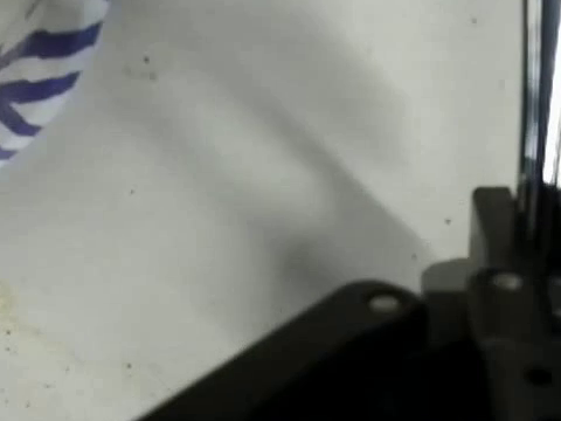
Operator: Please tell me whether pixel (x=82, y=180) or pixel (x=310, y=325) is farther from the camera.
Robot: Pixel (x=82, y=180)
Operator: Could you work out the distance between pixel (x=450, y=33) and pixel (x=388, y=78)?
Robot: Approx. 0.018 metres
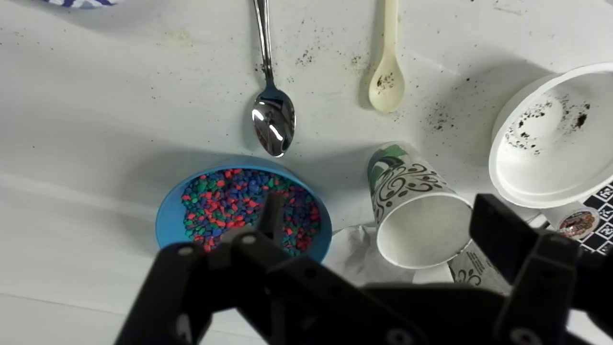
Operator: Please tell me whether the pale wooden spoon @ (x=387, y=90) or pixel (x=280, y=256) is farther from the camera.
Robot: The pale wooden spoon @ (x=387, y=90)
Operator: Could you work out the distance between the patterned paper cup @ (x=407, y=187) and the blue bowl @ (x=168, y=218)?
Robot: Approx. 0.231 metres
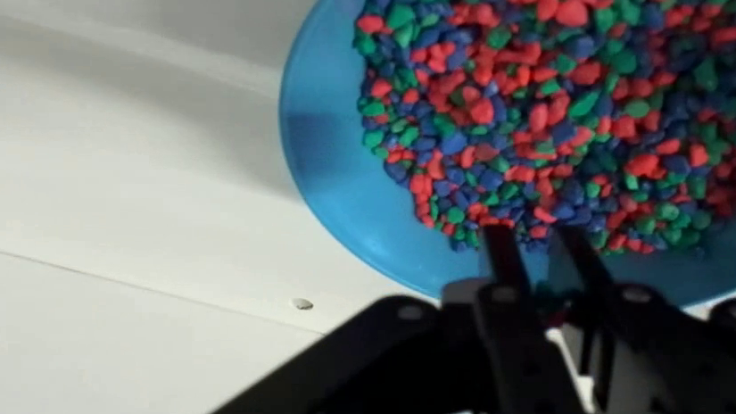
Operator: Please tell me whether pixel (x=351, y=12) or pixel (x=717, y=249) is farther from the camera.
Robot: Pixel (x=717, y=249)
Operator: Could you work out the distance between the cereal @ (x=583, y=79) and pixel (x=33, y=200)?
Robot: Approx. 0.301 metres
